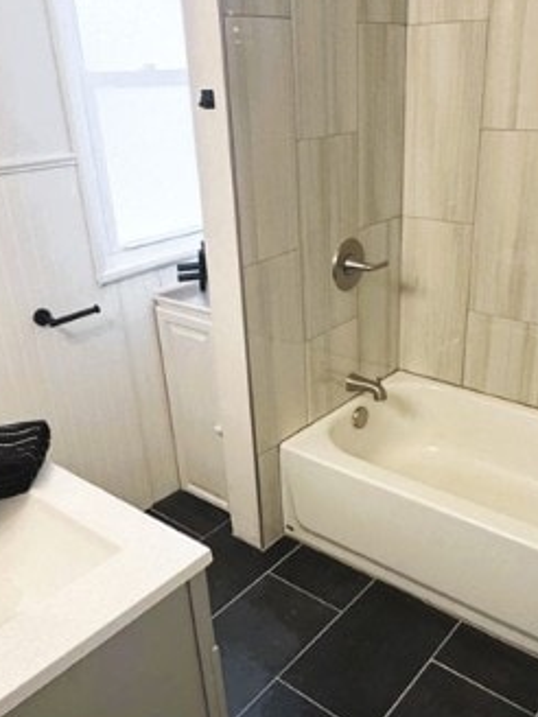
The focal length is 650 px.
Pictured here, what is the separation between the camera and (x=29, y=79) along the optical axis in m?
1.94

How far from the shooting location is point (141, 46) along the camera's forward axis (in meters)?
2.30

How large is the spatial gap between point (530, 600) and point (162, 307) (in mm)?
1534

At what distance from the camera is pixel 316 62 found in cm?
194

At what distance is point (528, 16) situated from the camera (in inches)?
77.6

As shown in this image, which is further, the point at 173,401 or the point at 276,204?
the point at 173,401

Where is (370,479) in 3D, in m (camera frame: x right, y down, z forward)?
(0.32, 0.38, 1.96)

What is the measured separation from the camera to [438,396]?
2.50 metres

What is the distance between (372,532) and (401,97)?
1498mm

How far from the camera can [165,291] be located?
2422 millimetres

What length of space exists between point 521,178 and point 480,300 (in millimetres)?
449

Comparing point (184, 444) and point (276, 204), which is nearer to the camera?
point (276, 204)

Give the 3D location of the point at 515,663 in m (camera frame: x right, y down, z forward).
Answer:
(0.70, 0.87, 1.73)

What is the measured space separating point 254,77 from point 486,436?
1.49 meters

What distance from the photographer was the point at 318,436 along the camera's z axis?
2.22 m

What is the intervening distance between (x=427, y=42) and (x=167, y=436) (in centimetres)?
169

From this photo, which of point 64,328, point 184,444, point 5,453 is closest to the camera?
point 5,453

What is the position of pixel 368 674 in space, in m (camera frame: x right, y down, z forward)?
(0.28, 0.89, 1.75)

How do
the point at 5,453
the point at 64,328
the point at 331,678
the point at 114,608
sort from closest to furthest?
the point at 114,608, the point at 5,453, the point at 331,678, the point at 64,328

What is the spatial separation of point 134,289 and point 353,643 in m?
1.38

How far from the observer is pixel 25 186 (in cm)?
198

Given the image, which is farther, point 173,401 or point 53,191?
point 173,401

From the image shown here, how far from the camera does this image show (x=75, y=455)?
227cm
